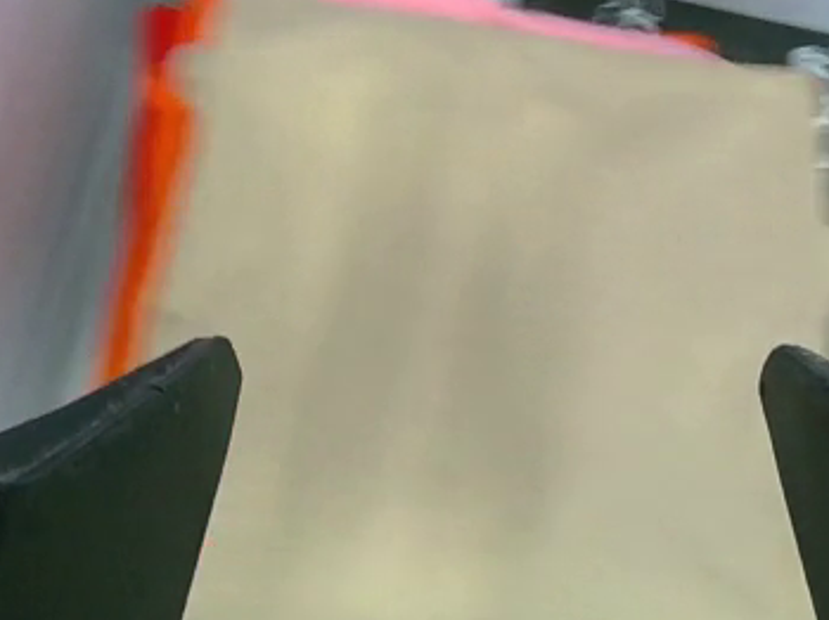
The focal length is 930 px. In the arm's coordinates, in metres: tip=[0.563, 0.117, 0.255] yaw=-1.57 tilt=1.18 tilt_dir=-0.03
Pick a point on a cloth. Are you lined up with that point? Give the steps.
Cloth: pixel (503, 266)
Where the gripper would land if lowered vertically: (458, 455)
Error right in the picture ≈ 0.013 m
Error up in the picture ≈ 0.062 m
Picture right, in the arm's axes = (cos(yaw), sin(yaw)) = (cos(-1.57), sin(-1.57)) = (0.001, -1.000)
Picture up, in the arm's axes = (-sin(yaw), cos(yaw)) = (1.000, 0.001)
Move = error right * picture right + error up * picture up = 0.013 * (0.001, -1.000) + 0.062 * (1.000, 0.001) = (0.062, -0.013) m
Goal = tip + move = (0.563, 0.117) + (0.062, -0.013) = (0.625, 0.104) m
Length of the move = sqrt(0.062^2 + (-0.013)^2) = 0.063 m
Lined up (within 0.02 m)? 0.063 >= 0.02, so no
